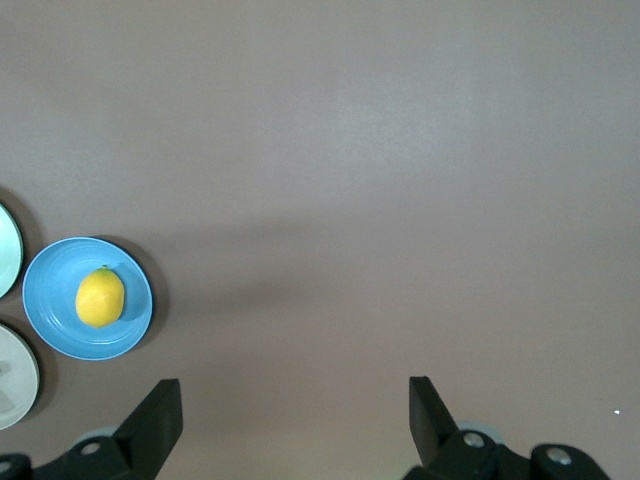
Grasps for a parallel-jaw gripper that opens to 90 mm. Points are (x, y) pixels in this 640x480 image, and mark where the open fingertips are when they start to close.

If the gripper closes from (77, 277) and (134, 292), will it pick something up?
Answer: Yes

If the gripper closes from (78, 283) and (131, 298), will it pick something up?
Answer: Yes

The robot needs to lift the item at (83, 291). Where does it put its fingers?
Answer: [[88, 271], [117, 322]]

